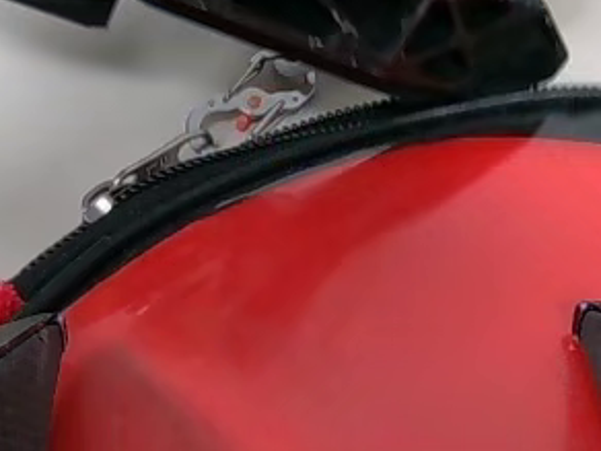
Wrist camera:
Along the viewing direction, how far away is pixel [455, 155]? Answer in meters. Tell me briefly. Relative to the camera, pixel [455, 155] sits at a depth of 0.128 m.
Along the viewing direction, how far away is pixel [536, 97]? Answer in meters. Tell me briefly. Relative to the camera, pixel [536, 97] sits at a depth of 0.128 m.
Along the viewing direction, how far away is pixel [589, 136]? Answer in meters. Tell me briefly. Relative to the camera, pixel [589, 136] sits at a depth of 0.128 m.
